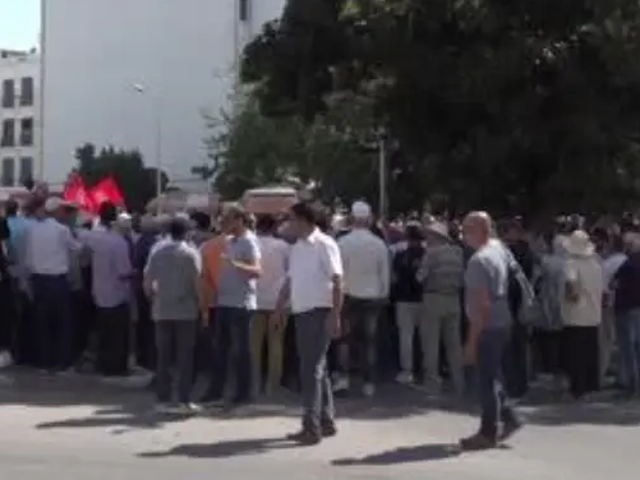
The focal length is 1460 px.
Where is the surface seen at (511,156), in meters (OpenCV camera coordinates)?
(2.49, -1.09, 19.19)

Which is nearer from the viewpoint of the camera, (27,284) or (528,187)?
(27,284)

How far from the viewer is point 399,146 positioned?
21.1m

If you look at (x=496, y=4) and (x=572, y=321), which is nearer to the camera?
(x=572, y=321)

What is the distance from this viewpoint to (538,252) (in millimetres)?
16571

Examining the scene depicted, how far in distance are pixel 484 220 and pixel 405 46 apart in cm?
753

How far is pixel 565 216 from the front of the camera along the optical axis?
762 inches

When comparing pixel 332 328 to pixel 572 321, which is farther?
pixel 572 321

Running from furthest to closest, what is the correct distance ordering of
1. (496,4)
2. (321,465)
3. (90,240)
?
(496,4) → (90,240) → (321,465)

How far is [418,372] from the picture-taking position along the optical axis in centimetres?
1588

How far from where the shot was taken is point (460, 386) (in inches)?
589

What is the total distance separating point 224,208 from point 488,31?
18.8ft

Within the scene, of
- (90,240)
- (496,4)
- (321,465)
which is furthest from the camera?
(496,4)

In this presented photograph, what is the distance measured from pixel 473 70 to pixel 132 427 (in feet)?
25.7

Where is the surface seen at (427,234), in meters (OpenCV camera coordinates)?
(1.08, -0.06, 14.83)

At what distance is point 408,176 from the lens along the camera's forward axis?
70.2 feet

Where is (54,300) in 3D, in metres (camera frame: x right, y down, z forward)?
(-2.79, 0.64, 15.21)

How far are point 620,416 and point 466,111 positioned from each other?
20.3 ft

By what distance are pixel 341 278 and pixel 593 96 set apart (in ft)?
25.2

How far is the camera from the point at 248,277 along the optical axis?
13.1 meters

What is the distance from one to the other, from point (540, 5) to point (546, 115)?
1574 millimetres

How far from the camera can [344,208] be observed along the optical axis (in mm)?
30717

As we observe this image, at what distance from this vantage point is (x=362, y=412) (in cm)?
1357
